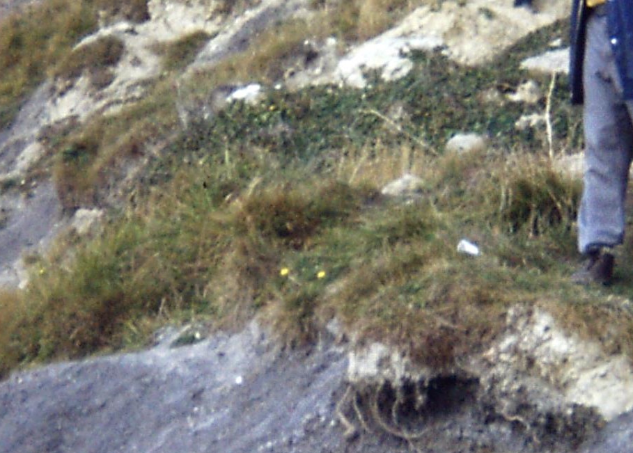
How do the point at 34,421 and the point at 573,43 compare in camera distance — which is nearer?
the point at 573,43

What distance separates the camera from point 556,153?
660 cm

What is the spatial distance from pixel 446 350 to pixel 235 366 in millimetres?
1420

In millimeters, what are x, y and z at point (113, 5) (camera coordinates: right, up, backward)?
(-2327, 2535, -15059)

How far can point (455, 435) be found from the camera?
15.9ft

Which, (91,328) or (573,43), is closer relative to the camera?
(573,43)

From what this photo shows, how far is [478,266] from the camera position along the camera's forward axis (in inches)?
205

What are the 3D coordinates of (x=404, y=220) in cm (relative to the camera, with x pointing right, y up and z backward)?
(39, 3, -588)

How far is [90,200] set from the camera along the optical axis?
9.58 m

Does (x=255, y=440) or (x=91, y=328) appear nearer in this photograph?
(x=255, y=440)

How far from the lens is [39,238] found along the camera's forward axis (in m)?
10.1

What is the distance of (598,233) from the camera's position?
4.96 meters

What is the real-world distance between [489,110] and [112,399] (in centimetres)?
312

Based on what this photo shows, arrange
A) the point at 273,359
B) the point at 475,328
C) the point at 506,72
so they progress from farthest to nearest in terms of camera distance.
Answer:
the point at 506,72 > the point at 273,359 > the point at 475,328

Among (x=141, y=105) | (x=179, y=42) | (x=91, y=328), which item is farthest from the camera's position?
(x=179, y=42)

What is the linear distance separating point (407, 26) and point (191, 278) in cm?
412

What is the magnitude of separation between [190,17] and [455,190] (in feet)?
27.1

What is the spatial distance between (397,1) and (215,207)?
445 cm

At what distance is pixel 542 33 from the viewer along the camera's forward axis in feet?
31.5

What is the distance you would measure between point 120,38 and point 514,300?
32.0 ft

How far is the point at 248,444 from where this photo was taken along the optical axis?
5.47 m

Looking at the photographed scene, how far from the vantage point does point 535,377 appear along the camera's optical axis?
15.3 feet

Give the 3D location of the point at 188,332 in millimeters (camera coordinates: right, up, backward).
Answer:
(-634, -526, -6532)
